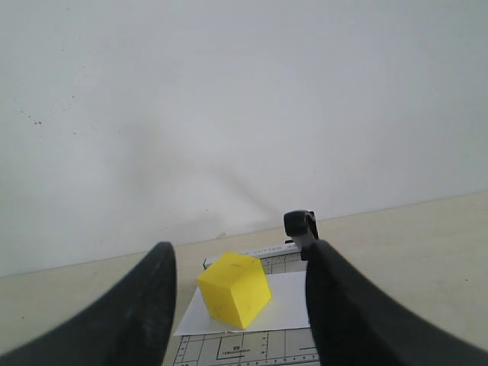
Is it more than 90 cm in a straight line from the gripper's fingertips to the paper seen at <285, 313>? no
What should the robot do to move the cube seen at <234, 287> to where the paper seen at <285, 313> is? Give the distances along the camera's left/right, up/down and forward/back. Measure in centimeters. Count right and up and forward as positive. +6.3, -3.8, +2.2
